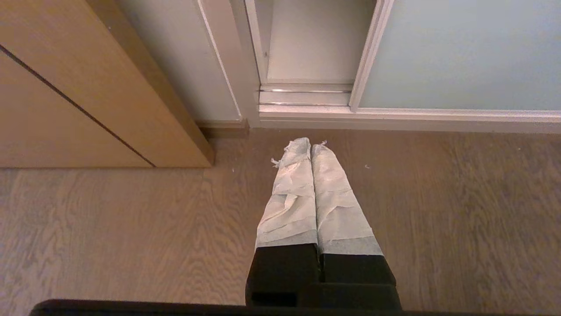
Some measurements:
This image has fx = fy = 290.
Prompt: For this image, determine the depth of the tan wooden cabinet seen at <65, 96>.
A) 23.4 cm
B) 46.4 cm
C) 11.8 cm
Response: B

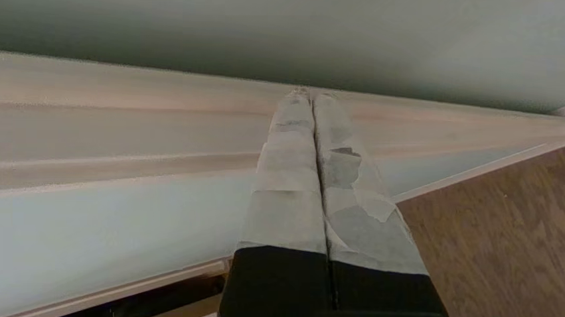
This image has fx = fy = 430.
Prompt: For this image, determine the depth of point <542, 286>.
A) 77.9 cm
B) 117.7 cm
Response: A

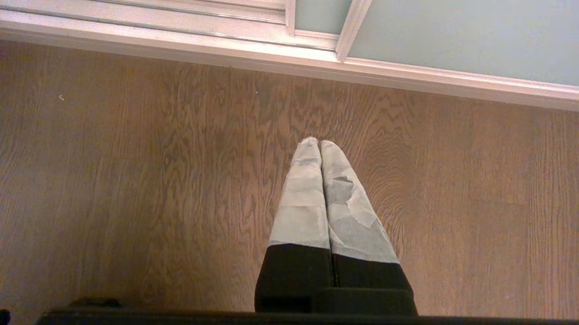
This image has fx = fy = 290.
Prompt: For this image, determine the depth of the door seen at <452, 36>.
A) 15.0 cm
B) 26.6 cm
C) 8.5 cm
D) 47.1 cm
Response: D

